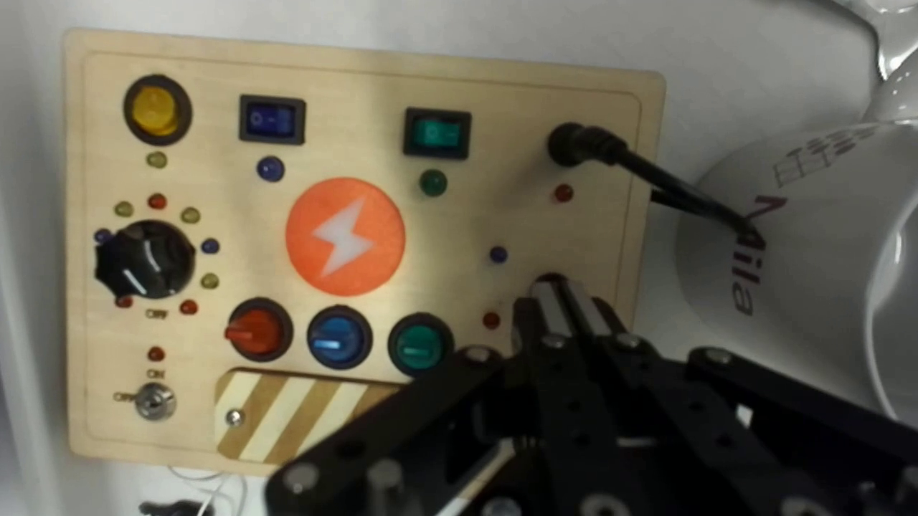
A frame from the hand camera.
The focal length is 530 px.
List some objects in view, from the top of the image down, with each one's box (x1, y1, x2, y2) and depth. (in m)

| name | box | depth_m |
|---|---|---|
| white mug | [676, 54, 918, 427] | 0.111 |
| black plastic part | [123, 75, 193, 146] | 0.170 |
| black plastic part | [239, 95, 307, 145] | 0.168 |
| black plastic part | [403, 108, 472, 160] | 0.167 |
| black plastic part | [547, 123, 761, 239] | 0.155 |
| black plastic part | [95, 220, 195, 299] | 0.166 |
| black plastic part | [228, 297, 293, 363] | 0.178 |
| black plastic part | [388, 312, 455, 378] | 0.176 |

